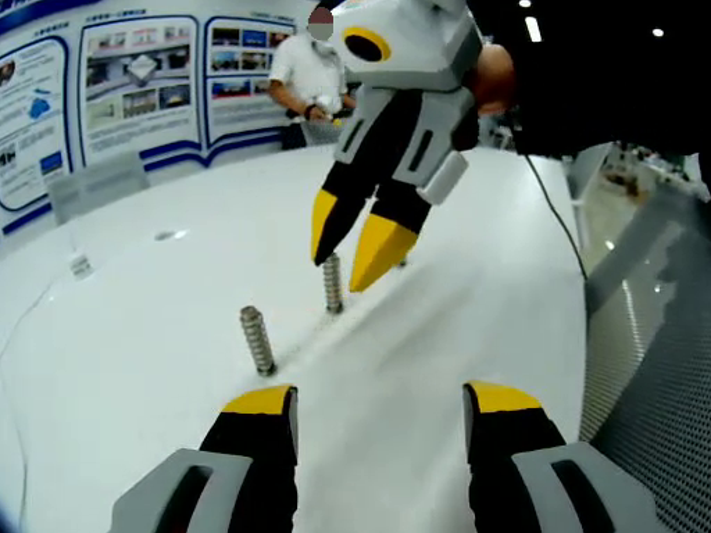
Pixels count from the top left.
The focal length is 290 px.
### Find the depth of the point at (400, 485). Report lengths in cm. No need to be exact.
13

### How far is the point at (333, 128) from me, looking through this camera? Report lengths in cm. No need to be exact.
138

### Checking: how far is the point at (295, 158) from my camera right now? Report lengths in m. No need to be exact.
1.03

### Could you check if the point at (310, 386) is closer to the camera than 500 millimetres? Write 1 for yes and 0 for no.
1

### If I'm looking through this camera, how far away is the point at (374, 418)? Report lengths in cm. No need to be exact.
17

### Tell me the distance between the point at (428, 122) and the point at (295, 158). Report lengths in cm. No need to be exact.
98

